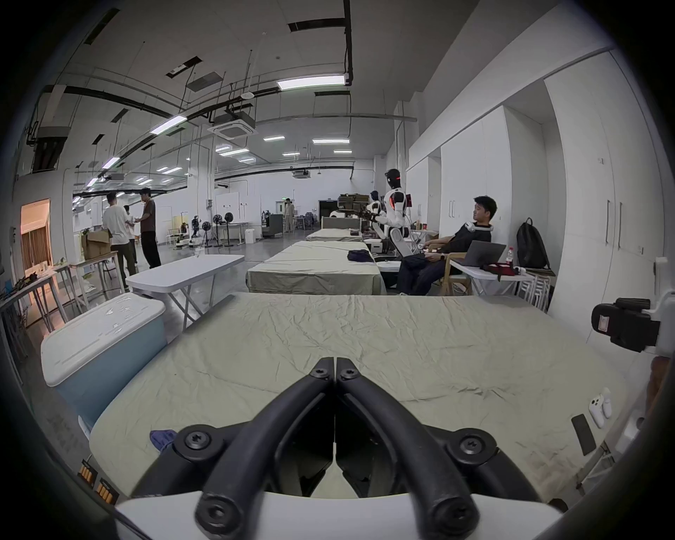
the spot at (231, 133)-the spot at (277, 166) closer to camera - The spot at (231, 133).
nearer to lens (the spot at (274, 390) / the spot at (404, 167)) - The spot at (274, 390).
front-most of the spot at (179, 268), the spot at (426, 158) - The spot at (179, 268).
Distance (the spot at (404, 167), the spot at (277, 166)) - 5.06 m.
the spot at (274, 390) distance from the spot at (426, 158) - 4.58 m.
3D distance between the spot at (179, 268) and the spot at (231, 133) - 4.98 m.
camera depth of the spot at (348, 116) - 5.08 m.
